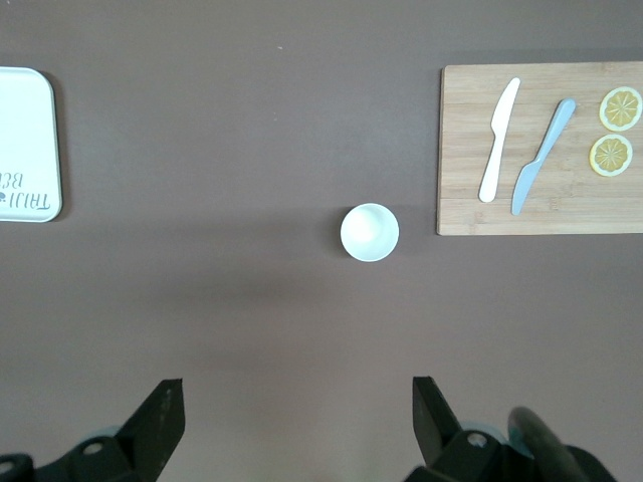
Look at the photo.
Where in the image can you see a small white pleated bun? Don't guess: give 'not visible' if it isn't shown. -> not visible
